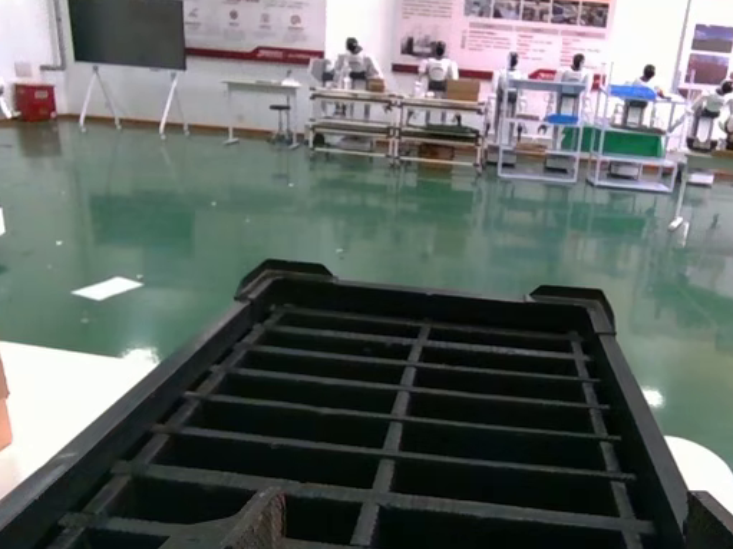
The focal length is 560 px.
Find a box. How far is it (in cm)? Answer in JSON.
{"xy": [35, 101], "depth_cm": 625.3}
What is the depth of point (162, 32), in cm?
615.7
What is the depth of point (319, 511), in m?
0.319
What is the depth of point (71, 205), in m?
3.815
